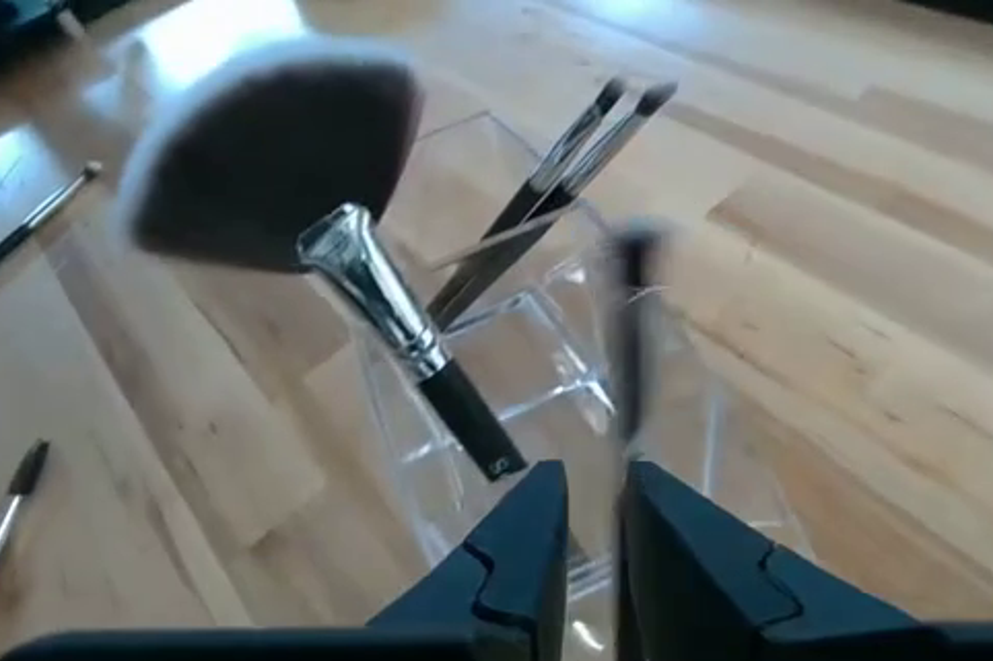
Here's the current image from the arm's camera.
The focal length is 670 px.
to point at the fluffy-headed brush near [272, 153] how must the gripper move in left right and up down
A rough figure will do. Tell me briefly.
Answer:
Needs 70mm left and 49mm up to point at the fluffy-headed brush near [272, 153].
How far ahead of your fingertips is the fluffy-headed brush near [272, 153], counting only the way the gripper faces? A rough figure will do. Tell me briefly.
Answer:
Roughly 59mm.
